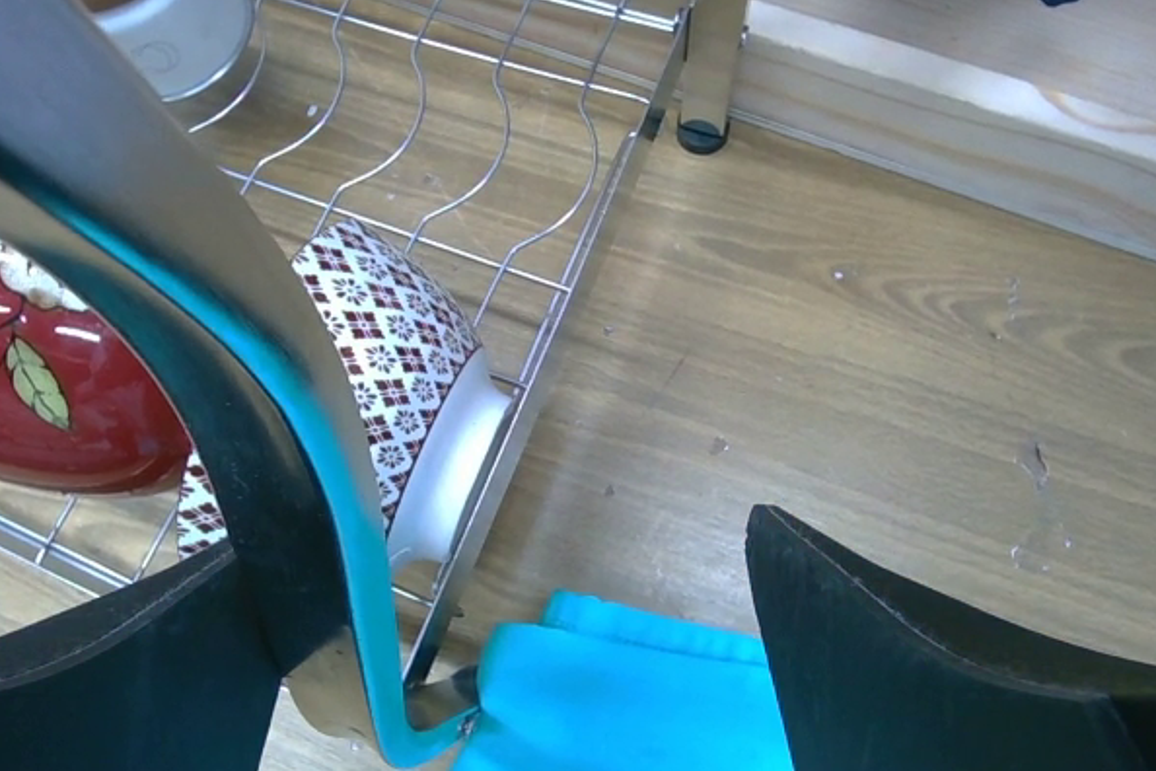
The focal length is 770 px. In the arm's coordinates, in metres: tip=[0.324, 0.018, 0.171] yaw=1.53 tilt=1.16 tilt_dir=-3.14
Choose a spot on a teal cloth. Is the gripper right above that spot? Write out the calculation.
Teal cloth: pixel (621, 760)
Going straight down, the gripper lands at: (579, 588)
Offset right in the picture ~ 0.015 m
Offset up in the picture ~ -0.057 m
Picture right, in the arm's axes = (cos(yaw), sin(yaw)) = (cos(1.53), sin(1.53)) = (0.041, 0.999)
Picture up, in the arm's axes = (-sin(yaw), cos(yaw)) = (-0.999, 0.041)
Move = offset right * picture right + offset up * picture up = 0.015 * (0.041, 0.999) + (-0.057) * (-0.999, 0.041) = (0.058, 0.013) m
New position = tip + move = (0.324, 0.018) + (0.058, 0.013) = (0.382, 0.031) m
Length of the move = sqrt(0.058**2 + 0.013**2) = 0.059 m
Lined up (within 0.02 m)? 0.059 >= 0.02, so no
